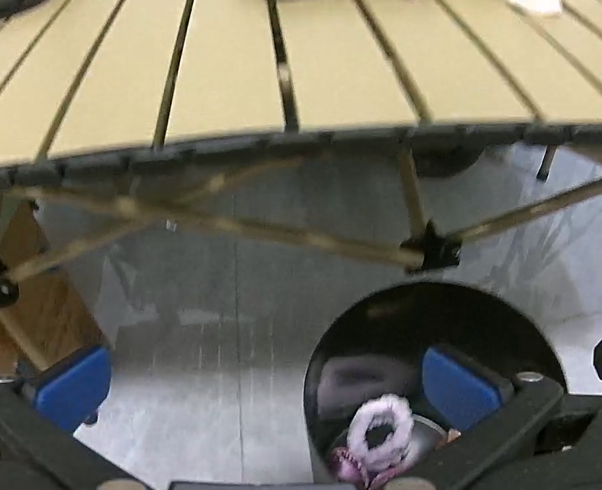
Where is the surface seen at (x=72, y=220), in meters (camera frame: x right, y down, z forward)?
(-0.441, -0.045, 0.878)

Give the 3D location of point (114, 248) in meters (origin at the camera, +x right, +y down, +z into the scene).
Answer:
(-0.331, 0.008, 0.830)

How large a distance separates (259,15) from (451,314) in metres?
0.31

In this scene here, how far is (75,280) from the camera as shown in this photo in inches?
30.81

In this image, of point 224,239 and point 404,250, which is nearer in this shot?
point 404,250

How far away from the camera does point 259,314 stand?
0.74m

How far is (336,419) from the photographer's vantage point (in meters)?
0.55

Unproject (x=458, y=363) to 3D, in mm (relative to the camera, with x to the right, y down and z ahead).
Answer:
(41, 31, 121)

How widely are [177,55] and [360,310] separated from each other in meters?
0.26

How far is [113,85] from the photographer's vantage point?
24.5cm

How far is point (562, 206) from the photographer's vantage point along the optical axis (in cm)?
37.6

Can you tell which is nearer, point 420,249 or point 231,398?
point 420,249

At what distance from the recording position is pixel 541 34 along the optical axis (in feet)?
0.92

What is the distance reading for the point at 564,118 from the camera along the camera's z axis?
0.21 meters

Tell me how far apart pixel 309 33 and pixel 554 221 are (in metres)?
0.74

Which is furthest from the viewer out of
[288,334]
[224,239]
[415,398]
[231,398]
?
[224,239]

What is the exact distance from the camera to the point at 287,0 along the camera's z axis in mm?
312

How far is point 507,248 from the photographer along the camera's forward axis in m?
0.80

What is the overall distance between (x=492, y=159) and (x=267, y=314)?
0.57 metres

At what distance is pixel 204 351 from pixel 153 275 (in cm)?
17.5

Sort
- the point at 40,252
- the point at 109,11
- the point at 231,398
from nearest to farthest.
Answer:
the point at 109,11 < the point at 40,252 < the point at 231,398

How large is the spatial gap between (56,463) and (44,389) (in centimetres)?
3.8

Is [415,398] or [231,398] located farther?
[231,398]
